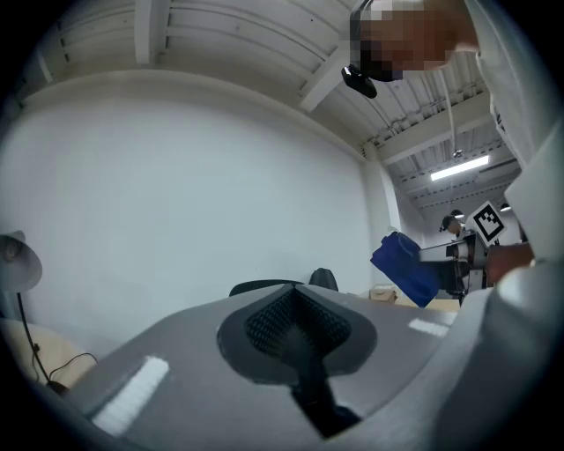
Does point (174, 144) or point (162, 268) sit farther from the camera?
1: point (174, 144)
2: point (162, 268)
1
Does point (216, 206) or point (317, 189) sit farther from the camera?
1: point (216, 206)
2: point (317, 189)
2
Does point (228, 281) or point (353, 237) sit farther from the camera?
1: point (353, 237)
2: point (228, 281)
1
Report the depth value at point (187, 130).
1: 37.6cm
2: 11.5cm
3: 20.8cm
4: 68.2cm
4
Next, the distance between point (353, 237) and point (228, 281).
1: 116.7cm
2: 225.3cm
1
